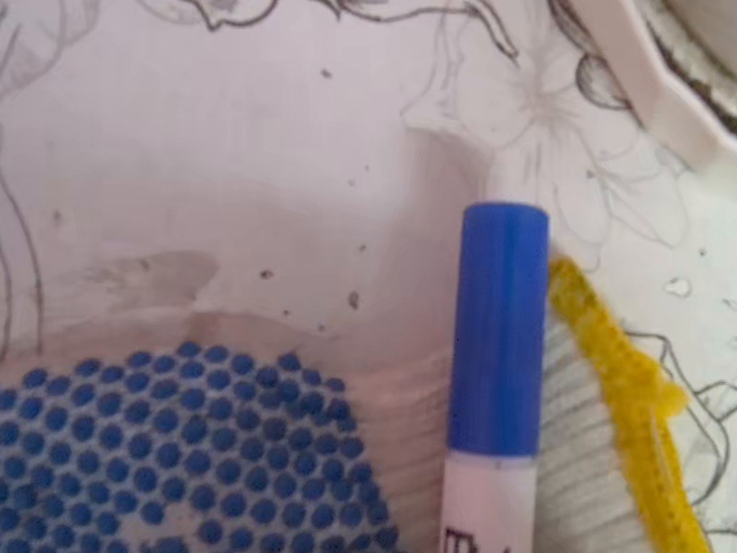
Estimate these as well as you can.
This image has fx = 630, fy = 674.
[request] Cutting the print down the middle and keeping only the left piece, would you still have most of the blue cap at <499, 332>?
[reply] no
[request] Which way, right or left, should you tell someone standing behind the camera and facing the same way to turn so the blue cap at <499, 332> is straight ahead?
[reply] right
